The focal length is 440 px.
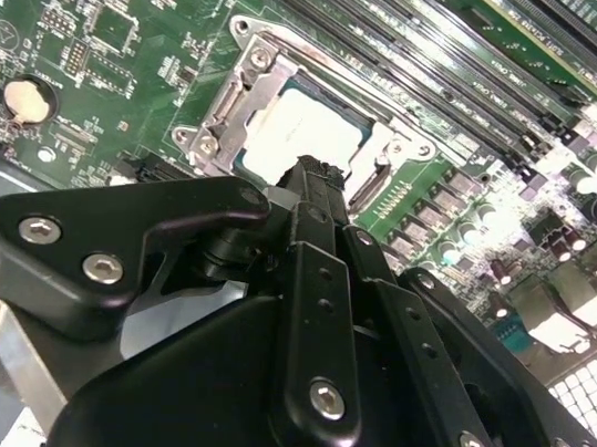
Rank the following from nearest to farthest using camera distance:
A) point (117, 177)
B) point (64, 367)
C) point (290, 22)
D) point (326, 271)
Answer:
1. point (64, 367)
2. point (326, 271)
3. point (290, 22)
4. point (117, 177)

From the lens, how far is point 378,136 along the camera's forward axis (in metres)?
0.187

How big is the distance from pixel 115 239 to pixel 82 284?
0.013 m

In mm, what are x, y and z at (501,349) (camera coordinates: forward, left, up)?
(105, -47, -29)

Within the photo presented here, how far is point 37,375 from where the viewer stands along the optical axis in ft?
0.206

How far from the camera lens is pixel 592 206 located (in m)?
0.189

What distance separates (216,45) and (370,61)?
0.063 meters

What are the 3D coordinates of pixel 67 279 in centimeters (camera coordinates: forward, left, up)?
(6.3, 3.4, -0.8)

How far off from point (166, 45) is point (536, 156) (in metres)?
0.158

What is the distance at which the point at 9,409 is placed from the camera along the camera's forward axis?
0.465ft

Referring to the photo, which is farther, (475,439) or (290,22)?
(290,22)

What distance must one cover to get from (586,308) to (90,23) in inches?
9.81

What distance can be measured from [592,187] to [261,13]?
158 mm

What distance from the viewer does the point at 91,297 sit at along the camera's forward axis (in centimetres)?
6.3

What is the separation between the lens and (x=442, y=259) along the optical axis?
21.8 centimetres

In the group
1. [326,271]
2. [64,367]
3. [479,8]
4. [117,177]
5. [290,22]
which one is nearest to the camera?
[64,367]

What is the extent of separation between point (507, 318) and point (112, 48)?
23.9cm

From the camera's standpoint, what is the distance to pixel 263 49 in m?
0.171

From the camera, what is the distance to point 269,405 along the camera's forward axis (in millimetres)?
64

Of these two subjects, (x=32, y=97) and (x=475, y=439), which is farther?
(x=32, y=97)

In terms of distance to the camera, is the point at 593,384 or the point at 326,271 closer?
the point at 326,271

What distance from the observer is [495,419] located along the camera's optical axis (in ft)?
0.308

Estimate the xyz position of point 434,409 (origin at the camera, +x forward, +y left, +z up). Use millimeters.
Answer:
(71, -21, -29)
